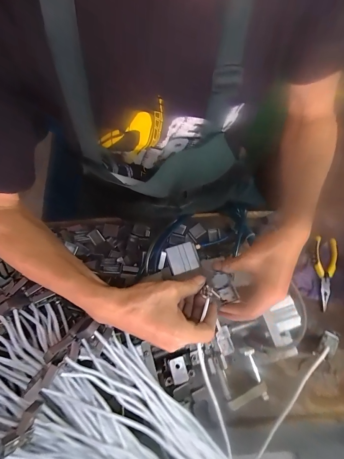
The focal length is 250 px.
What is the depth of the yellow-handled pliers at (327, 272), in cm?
50.3
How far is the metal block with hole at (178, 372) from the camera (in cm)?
36.9
